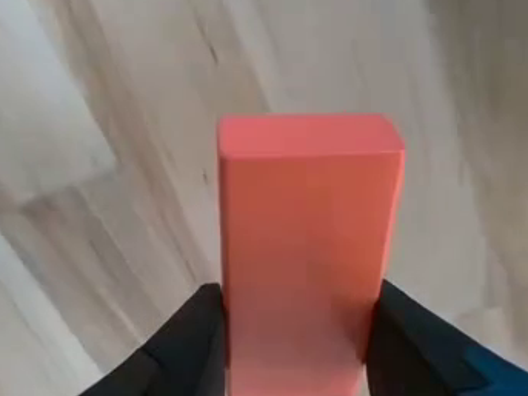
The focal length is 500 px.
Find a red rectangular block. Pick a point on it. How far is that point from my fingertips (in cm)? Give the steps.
Where the fingertips would meet: pixel (289, 304), depth: about 10.9 cm
Red rectangular block: pixel (310, 165), depth: about 7.3 cm
Forward = object depth - fingertip depth = 7.3 - 10.9 = -3.6 cm
Right of the fingertips: about 0.0 cm
Down from the fingertips: about -2.6 cm
Straight-line distance = sqrt(forward^2 + right^2 + down^2) = sqrt((-3.6)^2 + 0.0^2 + (-2.6)^2) = 4.4 cm
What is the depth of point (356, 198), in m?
0.08
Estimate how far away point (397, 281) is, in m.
0.15
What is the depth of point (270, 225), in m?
0.08
